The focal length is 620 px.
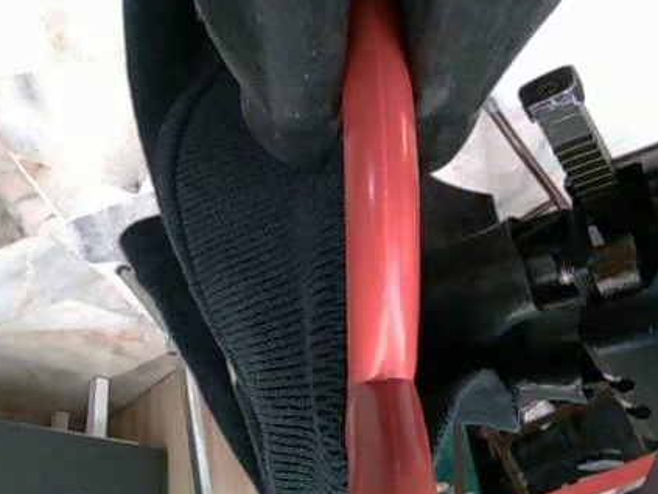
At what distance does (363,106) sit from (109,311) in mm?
1500

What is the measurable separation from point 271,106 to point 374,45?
15 millimetres

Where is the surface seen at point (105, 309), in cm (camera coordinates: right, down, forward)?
(-53.0, 14.7, 145.3)

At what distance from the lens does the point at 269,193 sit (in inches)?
4.27

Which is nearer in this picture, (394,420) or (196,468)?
(394,420)

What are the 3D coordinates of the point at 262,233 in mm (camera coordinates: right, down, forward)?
(-12, -2, 109)

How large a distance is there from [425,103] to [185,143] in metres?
0.061

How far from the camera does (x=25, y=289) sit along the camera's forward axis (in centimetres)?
134.6

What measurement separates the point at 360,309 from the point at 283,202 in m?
0.042

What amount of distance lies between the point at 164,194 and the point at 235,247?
2.2 cm

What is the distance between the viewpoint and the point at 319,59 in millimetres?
66

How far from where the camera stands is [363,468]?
0.210 ft

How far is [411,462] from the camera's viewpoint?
0.207 feet

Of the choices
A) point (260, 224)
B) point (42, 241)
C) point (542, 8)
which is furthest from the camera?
point (42, 241)

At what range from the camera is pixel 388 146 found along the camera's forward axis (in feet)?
0.215

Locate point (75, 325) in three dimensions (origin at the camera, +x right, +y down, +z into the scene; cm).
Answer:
(-61.0, 18.7, 147.8)

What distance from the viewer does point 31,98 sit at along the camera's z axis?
0.971 m

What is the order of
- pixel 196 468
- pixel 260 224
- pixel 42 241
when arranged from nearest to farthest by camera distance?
pixel 260 224 → pixel 196 468 → pixel 42 241

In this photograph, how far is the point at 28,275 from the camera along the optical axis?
1.311 metres

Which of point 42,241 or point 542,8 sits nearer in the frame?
point 542,8

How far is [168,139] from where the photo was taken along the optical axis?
0.121 m

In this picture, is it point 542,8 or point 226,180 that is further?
point 226,180
